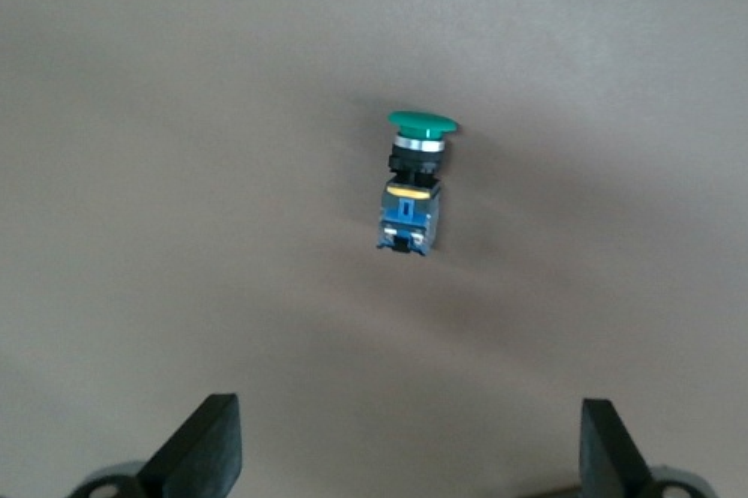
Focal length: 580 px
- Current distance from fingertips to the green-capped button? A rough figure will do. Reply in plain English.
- approx 0.19 meters
